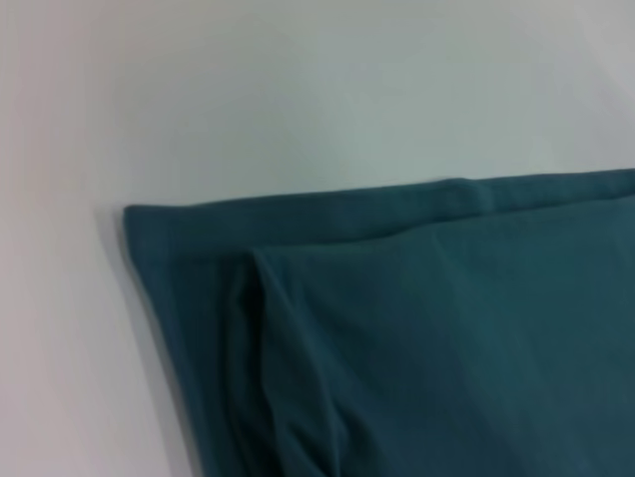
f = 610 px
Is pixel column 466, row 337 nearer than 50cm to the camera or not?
yes
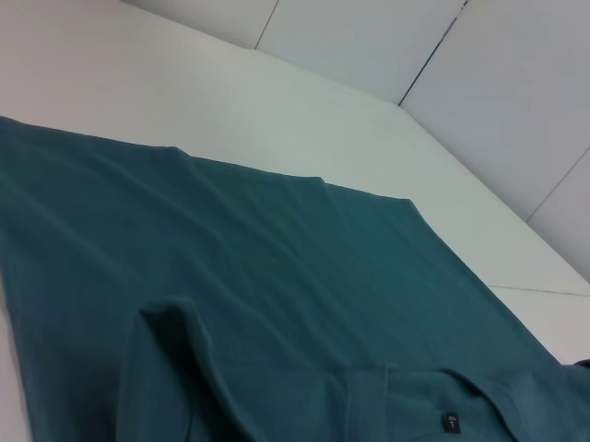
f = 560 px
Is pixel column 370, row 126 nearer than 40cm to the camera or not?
no
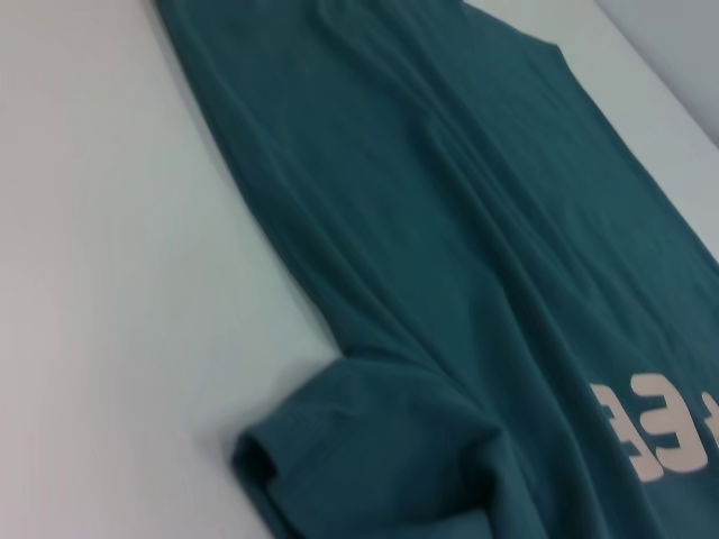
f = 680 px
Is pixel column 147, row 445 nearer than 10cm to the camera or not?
no
